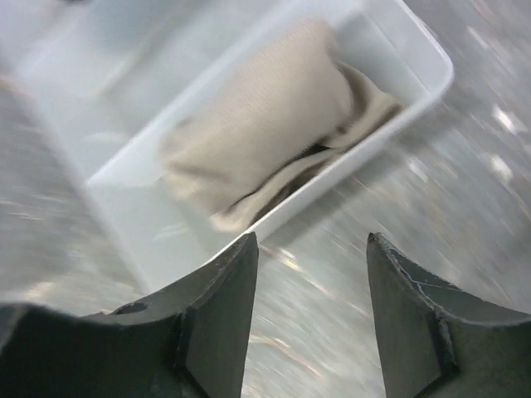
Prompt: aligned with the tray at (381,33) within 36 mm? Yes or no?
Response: No.

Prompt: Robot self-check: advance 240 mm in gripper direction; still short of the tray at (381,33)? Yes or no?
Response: No.

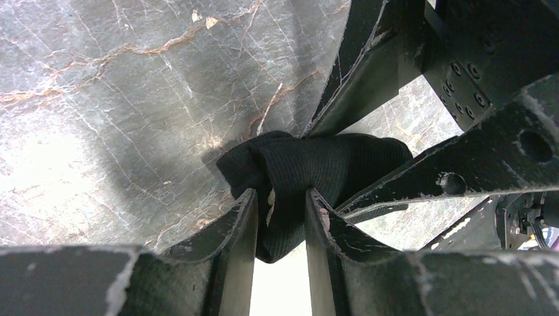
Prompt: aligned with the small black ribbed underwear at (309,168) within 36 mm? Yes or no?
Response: Yes.

